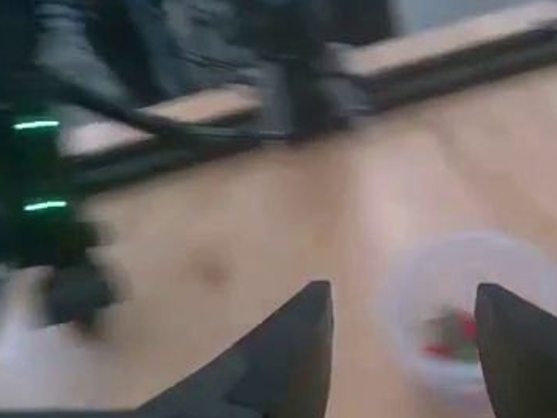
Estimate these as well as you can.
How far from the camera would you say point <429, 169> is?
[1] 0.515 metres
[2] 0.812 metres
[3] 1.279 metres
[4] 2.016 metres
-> 1
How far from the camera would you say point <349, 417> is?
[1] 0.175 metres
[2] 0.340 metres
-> 2
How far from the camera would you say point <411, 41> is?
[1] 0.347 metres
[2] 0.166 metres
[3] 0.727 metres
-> 3
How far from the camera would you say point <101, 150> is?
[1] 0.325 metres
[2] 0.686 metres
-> 2
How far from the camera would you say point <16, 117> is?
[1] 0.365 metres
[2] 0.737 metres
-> 1
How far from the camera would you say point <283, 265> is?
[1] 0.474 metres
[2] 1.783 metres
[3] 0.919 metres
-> 1
